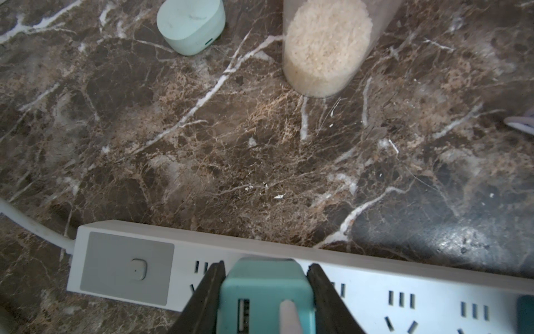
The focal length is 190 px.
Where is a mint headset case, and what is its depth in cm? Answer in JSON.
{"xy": [191, 25], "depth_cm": 15.4}
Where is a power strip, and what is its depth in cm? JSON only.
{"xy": [405, 280], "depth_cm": 11.7}
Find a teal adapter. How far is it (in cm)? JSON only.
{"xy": [264, 288], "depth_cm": 7.6}
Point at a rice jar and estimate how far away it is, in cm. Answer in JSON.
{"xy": [326, 49], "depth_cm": 11.8}
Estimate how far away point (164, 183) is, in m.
0.167
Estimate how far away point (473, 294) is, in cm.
11.3
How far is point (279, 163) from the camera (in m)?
0.161
